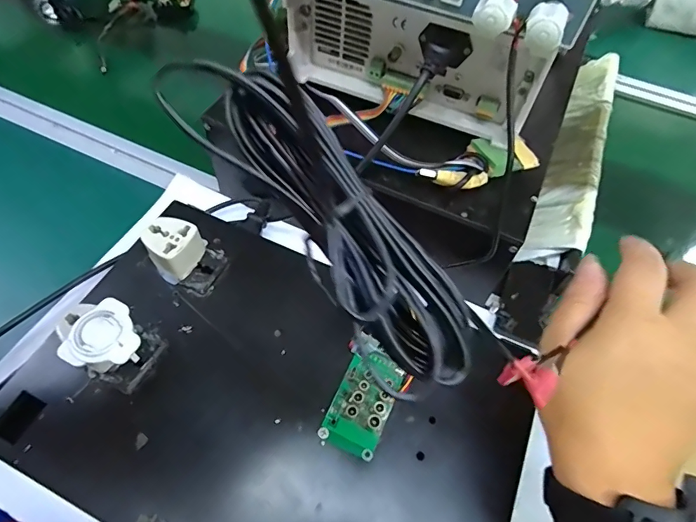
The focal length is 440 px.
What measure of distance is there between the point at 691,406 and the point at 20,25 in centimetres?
112.1

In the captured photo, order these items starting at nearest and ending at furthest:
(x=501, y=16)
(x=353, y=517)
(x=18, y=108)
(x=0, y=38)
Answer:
(x=501, y=16) → (x=353, y=517) → (x=18, y=108) → (x=0, y=38)

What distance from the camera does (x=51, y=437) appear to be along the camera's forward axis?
29.4cm

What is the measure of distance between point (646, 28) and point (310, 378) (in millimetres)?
814

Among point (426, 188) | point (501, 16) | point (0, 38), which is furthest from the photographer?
point (0, 38)

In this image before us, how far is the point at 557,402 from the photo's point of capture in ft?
0.735

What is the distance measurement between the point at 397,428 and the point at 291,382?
0.082m

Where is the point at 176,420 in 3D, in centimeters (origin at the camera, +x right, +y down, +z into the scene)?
(-11.8, 11.0, 30.4)

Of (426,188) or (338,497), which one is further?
(426,188)

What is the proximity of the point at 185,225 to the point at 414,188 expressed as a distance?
187mm

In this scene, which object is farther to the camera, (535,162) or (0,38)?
(0,38)

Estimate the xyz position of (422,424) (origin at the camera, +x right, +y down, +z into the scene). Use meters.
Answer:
(0.053, 0.115, 0.309)

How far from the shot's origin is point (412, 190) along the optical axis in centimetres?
36.2

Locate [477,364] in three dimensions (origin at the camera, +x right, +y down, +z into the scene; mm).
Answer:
(92, 74, 314)

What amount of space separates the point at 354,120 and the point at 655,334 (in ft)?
0.910

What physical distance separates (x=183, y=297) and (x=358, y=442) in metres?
0.176

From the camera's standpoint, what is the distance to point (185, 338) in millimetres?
336

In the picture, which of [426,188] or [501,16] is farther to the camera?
[426,188]

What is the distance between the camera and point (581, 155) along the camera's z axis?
483mm

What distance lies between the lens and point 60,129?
0.516 meters

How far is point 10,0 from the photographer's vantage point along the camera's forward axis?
784 millimetres

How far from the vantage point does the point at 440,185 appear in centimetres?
35.5

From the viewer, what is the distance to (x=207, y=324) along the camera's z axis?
1.120 ft
